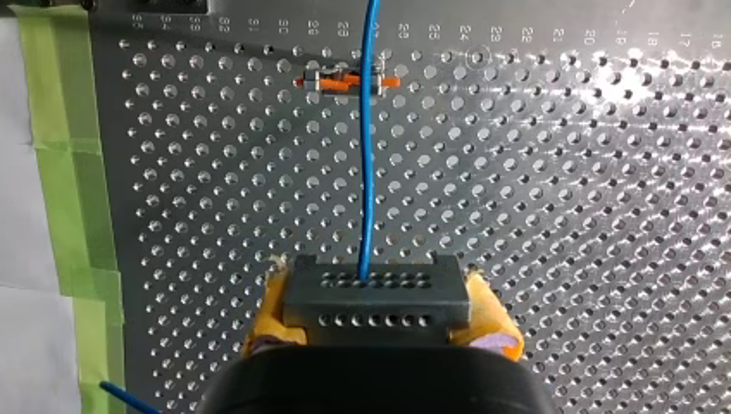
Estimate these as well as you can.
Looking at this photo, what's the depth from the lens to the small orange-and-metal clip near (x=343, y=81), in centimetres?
around 20.3 centimetres
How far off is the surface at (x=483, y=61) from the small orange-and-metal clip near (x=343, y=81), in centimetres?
around 17.4 centimetres
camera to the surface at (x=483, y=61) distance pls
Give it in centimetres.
around 34.5 centimetres
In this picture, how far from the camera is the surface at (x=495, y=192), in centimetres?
around 37.1 centimetres
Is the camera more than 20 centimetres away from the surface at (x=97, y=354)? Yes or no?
yes
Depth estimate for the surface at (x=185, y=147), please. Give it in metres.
around 0.375 metres
